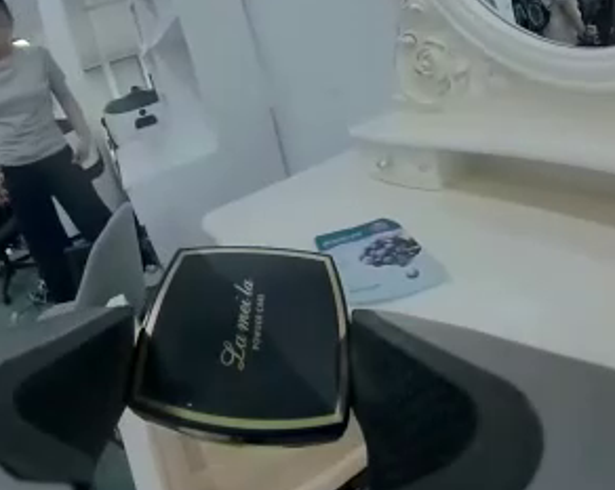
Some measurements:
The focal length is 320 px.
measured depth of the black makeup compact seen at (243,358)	10.9 centimetres.
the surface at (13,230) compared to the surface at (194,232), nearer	The surface at (194,232).
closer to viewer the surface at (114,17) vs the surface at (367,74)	The surface at (367,74).
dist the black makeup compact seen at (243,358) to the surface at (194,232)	111.9 centimetres.
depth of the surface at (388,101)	66.4 centimetres.
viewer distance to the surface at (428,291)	34.0 centimetres.
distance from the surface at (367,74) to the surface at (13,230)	243.4 centimetres.
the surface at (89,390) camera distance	8.1 centimetres.
